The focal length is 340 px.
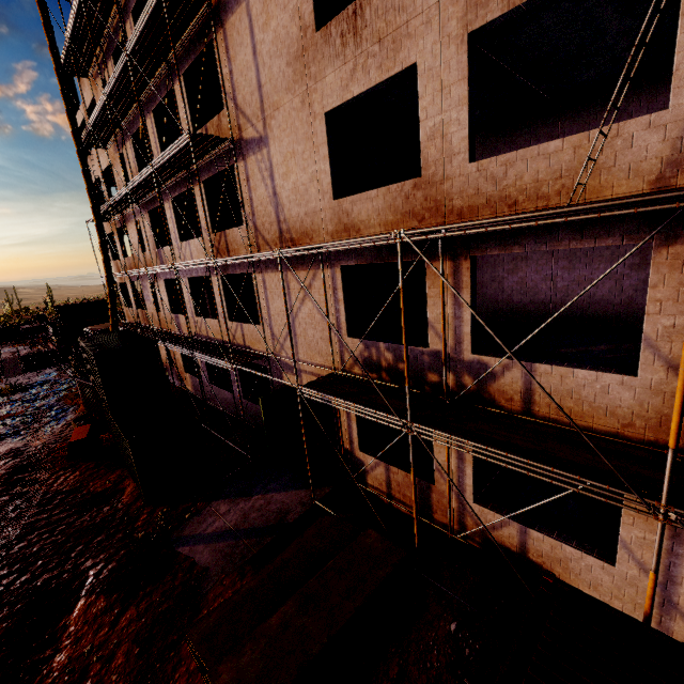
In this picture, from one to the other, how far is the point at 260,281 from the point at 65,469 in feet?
41.3

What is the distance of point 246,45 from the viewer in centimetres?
1067

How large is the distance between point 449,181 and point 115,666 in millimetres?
12638

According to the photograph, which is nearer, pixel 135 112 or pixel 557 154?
pixel 557 154

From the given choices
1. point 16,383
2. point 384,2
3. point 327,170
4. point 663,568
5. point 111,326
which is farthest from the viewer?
point 16,383

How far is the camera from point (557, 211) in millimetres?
4543

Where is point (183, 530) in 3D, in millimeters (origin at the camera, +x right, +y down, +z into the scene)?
(-5083, 6041, 10953)

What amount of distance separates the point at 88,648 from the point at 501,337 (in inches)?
571

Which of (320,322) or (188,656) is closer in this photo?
(188,656)

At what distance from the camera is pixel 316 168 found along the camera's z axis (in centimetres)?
983

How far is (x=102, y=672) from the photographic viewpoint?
7336mm

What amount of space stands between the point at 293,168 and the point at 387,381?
23.2ft

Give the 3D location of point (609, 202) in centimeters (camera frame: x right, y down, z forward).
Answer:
(325, -169, 415)

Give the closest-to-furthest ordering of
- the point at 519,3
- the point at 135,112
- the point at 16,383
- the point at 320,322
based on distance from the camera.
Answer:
the point at 519,3, the point at 320,322, the point at 135,112, the point at 16,383

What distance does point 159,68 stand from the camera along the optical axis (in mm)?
15047

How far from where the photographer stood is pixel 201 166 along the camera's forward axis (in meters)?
14.5

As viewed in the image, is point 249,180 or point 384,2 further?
point 249,180

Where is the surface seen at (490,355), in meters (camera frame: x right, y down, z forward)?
(3.31, 0.30, 7.64)

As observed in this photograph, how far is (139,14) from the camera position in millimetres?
16516

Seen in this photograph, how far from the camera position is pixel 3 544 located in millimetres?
11234

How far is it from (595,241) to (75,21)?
24764 millimetres

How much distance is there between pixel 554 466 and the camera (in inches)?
220

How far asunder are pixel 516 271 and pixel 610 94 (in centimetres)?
611
